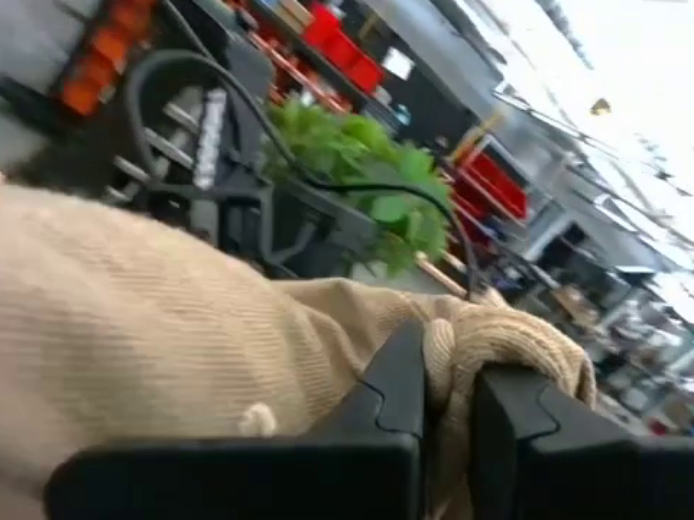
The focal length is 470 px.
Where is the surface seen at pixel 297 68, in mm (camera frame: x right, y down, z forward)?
(-219, -859, 2116)

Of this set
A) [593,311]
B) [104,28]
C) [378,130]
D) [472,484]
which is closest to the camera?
[472,484]

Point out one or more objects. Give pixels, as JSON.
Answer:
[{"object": "tan hat", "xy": [143, 332]}]

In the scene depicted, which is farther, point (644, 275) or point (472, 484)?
point (644, 275)

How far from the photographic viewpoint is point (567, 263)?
17.152ft

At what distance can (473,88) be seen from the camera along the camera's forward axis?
190.30 inches

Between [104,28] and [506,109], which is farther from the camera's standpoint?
[506,109]

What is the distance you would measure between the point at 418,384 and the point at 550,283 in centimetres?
560.8

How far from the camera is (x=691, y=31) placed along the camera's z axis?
3295 mm

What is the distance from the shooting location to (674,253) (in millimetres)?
4886

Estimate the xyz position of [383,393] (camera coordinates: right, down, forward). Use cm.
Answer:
(0.6, 2.0, 7.0)

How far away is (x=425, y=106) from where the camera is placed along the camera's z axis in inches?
179.20

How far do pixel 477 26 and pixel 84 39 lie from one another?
3667mm

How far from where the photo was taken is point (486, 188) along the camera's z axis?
16.499ft

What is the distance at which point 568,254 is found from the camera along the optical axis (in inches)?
205.11

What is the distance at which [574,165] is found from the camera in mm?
5080

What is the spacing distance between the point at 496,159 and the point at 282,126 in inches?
199.80

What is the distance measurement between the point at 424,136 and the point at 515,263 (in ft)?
5.763
